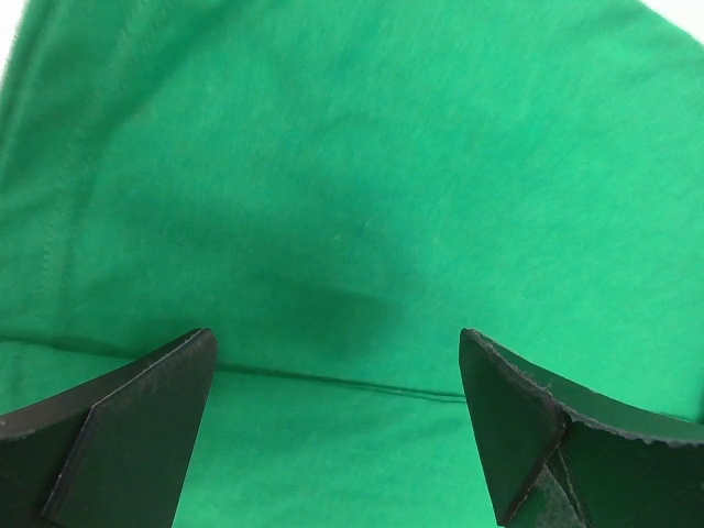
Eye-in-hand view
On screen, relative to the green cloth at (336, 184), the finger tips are lower.
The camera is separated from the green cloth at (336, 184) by 6.0 inches.
